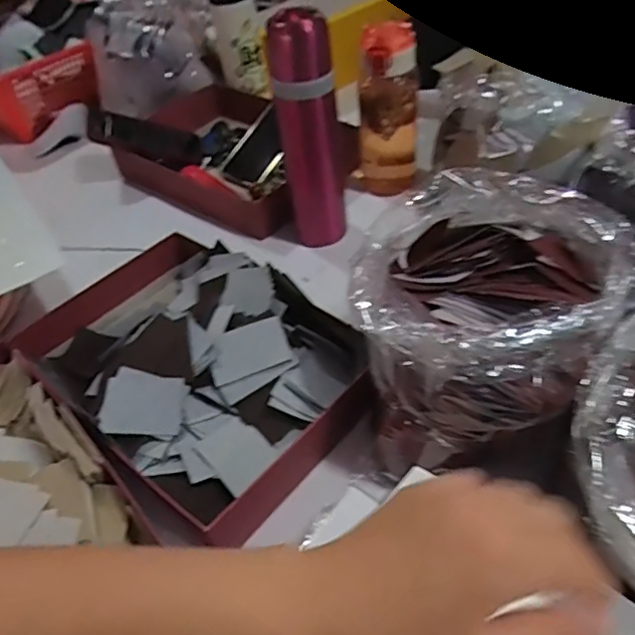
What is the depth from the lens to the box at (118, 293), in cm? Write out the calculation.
Opposite edges: (99, 281), (279, 507)
Physical size parallel to the image plane ≈ 26.8 cm
Size in pixels = √((279 - 99)² + (507 - 281)²) = 289 px
Focal length ≈ 560 px
Depth = focal length × physical size / size in pixels = 560 × 26.8 / 289 = 51.9 cm
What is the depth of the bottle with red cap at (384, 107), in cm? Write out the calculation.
Opposite edges: (388, 20), (388, 195)
Physical size parallel to the image plane ≈ 21.5 cm
Size in pixels = 195 - 20 = 175 px
Depth = focal length × physical size / size in pixels = 560 × 21.5 / 175 = 68.8 cm
